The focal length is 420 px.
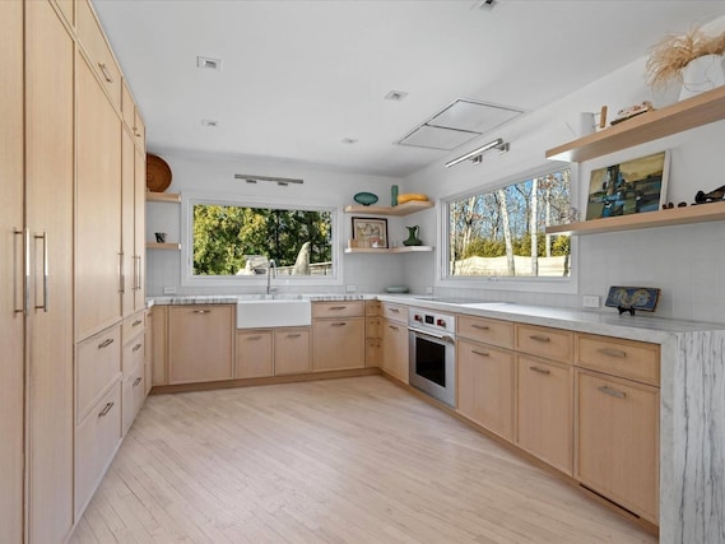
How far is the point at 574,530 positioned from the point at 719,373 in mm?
935

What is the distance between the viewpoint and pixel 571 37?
234 centimetres

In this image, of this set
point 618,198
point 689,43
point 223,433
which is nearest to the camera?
point 689,43

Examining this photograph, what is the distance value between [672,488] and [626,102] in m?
2.17

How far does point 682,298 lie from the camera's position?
230 centimetres

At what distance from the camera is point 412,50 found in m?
2.46

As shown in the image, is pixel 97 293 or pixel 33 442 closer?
pixel 33 442

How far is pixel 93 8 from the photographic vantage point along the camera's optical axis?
2.03 m

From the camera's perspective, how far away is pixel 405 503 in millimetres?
2147

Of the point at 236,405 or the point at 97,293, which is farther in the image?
the point at 236,405

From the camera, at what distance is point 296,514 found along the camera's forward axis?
2050 millimetres

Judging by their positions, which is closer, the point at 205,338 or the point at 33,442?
the point at 33,442

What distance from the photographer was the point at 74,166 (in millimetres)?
1757

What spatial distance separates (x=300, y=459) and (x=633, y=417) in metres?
1.86

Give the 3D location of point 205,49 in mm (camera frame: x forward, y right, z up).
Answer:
(2443, -909, 1293)

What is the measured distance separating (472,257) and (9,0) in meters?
3.85

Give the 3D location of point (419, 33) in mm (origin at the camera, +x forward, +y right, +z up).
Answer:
(2298, 311, 1293)

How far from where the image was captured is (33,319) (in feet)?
4.47

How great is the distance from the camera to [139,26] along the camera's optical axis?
2.22 meters

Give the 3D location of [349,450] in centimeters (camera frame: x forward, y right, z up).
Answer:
(280, -8, -118)

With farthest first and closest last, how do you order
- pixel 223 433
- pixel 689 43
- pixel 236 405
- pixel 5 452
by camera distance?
pixel 236 405 > pixel 223 433 > pixel 689 43 > pixel 5 452

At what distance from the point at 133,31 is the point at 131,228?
1.29m

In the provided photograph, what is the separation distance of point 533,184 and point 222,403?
10.8ft
